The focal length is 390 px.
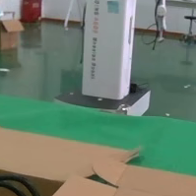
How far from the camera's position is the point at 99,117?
2.647 feet

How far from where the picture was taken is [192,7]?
6355 mm

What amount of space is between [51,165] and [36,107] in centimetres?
35.6

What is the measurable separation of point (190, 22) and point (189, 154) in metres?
6.025

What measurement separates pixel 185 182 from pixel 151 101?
316.7 cm

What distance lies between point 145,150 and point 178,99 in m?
3.092

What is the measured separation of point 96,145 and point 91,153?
0.040m

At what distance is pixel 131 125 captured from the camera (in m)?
0.776

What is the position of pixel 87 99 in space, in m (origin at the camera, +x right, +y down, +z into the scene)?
(-0.063, 0.014, 2.624)

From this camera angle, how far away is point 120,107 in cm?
249.3

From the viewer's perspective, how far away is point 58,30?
6935 mm

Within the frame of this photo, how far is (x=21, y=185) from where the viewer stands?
451 mm

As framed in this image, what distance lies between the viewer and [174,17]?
21.498 feet

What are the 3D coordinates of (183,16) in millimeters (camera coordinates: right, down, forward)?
(1460, -1399, 6494)

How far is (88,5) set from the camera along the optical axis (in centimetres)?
255.8

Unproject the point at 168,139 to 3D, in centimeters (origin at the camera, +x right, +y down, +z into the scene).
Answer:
(13.3, 7.8, 71.4)

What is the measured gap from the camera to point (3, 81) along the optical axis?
403.1 centimetres
